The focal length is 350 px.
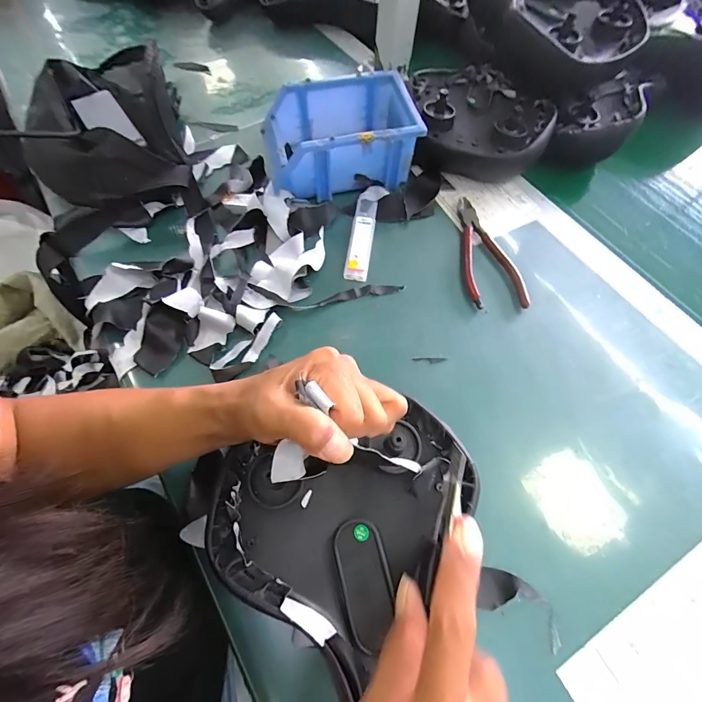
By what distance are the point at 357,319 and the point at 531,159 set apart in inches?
12.26

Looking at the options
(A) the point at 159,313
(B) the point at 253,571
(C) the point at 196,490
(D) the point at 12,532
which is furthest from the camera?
(A) the point at 159,313

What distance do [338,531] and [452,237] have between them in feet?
1.13

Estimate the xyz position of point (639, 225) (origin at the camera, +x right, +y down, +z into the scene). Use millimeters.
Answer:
(380, -165, 461)

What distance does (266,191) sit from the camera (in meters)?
0.43

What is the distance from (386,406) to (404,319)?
6.81 inches

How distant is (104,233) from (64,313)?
15.82 inches

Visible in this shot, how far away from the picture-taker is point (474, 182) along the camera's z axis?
0.46 meters

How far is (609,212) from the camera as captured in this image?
48.5 cm

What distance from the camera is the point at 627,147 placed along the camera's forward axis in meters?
0.60

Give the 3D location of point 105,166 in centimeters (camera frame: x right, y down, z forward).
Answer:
(-27.1, -20.4, 38.7)

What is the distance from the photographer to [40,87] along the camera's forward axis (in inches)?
17.81

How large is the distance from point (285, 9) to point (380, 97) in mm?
367

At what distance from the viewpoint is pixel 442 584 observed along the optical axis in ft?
0.49

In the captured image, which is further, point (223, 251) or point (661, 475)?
point (223, 251)

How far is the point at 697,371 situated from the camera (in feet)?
1.17

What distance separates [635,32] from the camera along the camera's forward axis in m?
0.45

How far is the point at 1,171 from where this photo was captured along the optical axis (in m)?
0.90

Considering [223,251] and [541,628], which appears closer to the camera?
[541,628]

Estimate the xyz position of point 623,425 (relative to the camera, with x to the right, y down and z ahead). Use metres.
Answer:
(0.258, 0.070, 0.332)

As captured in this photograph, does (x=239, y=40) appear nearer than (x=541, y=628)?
No

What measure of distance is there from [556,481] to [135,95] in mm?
736

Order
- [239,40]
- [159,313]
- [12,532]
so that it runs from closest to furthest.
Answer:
[12,532]
[159,313]
[239,40]
